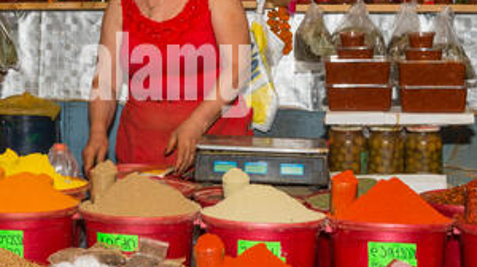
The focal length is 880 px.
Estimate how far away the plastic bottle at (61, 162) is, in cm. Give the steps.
Edge pixels: (54, 144), (75, 178)
Actual span ≈ 10.2 cm
Apparent span = √((75 - 54)² + (178 - 144)²) = 40 px
Distance from the camera = focal length × actual span / apparent span = 880 × 10.2 / 40 = 224.4 cm
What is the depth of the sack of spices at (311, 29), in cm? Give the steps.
Edge pixels: (313, 2), (313, 63)
Actual span ≈ 29.3 cm
Apparent span = 63 - 2 = 61 px
Distance from the camera = focal length × actual span / apparent span = 880 × 29.3 / 61 = 422.7 cm
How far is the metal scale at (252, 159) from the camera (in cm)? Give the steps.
Edge pixels: (194, 158), (328, 164)
Actual span ≈ 32.1 cm
Apparent span = √((328 - 194)² + (164 - 158)²) = 134 px
Distance from the camera = focal length × actual span / apparent span = 880 × 32.1 / 134 = 210.8 cm
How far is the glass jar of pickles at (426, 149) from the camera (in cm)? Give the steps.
Edge pixels: (423, 125), (423, 173)
Actual span ≈ 15.3 cm
Apparent span = 173 - 125 = 48 px
Distance from the camera = focal length × actual span / apparent span = 880 × 15.3 / 48 = 280.5 cm
